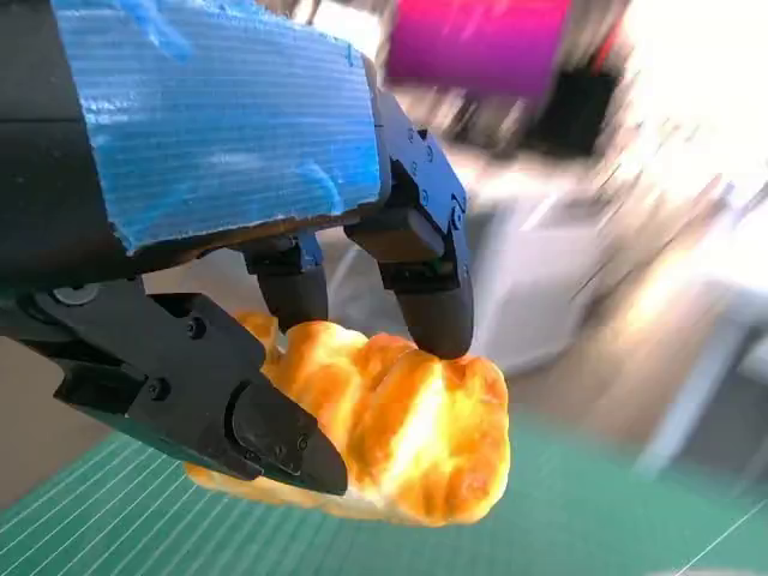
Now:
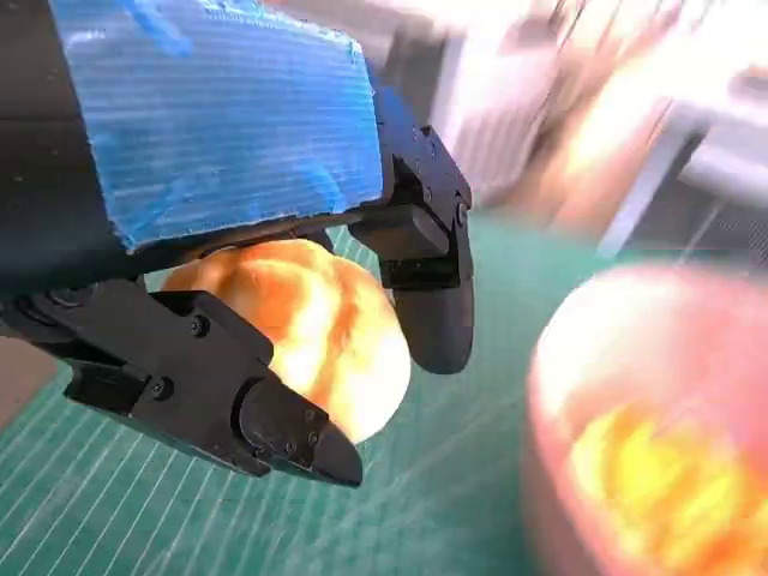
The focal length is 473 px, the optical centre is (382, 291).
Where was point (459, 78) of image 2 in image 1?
[501, 248]
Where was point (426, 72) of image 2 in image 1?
[469, 240]
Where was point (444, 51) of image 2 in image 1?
[492, 221]
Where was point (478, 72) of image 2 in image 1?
[522, 244]
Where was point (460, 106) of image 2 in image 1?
[502, 273]
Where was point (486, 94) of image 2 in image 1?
[530, 264]
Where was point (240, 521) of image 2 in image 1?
out of view
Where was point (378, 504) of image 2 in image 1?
out of view
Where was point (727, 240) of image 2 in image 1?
out of view
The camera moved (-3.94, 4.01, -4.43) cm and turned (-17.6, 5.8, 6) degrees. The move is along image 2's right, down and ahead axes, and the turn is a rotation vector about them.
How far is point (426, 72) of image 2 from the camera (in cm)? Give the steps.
In image 1: (469, 240)
Lens distortion: small
Corrected for the turn = (469, 240) rotated by (17.6, -5.8, -6) degrees = (411, 78)
Disparity in x = 411 - 426 = -15 px
Pixels from centre = 411 - 382 = 29 px
Depth = (focal length * move right - pixels from centre * move ahead) / disparity = (473 * (-3.94) - 29 * (-4.43)) / (-15) = (-1863.62 - (-128.47)) / (-15) = -1735.15 / (-15) = 115.7 cm
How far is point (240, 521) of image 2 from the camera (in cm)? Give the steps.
In image 1: out of view, so can't triangulate
Depth by eye ≈ 19.8 cm
